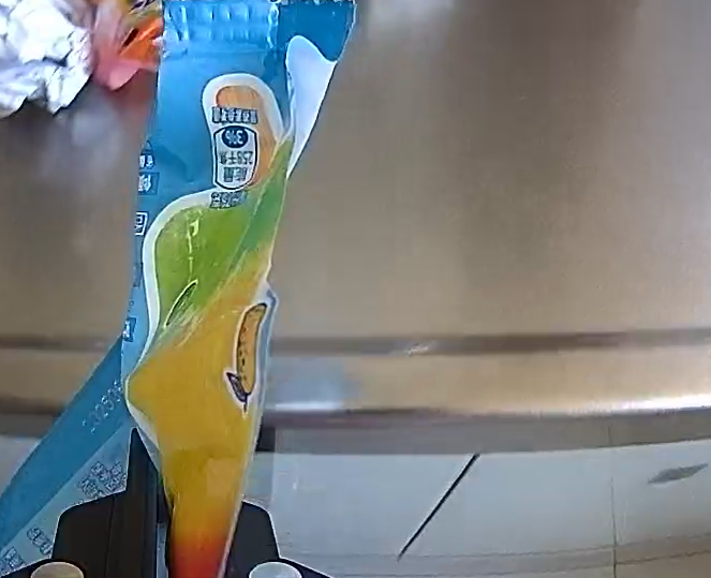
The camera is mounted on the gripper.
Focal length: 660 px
**depth of pixel [103, 400]
[millimeters] Answer in JSON.**
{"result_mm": 127}

**How far away does pixel [396, 247] sit from the point where this was shot? [millimeters] Answer in JSON.**
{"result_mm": 193}

**How far are pixel [211, 73] and pixel [441, 359] from each other? [millimeters] Answer in JSON.**
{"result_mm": 100}

**Depth estimate for pixel [584, 54], please. [millimeters] Answer in JSON.**
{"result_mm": 231}

**Quick one: depth of pixel [224, 398]? [millimeters] Answer in JSON.**
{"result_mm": 88}

**Taking depth into account, what's the distance between pixel [584, 54] and pixel [224, 398]? [millimeters] Answer in JSON.**
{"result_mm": 206}

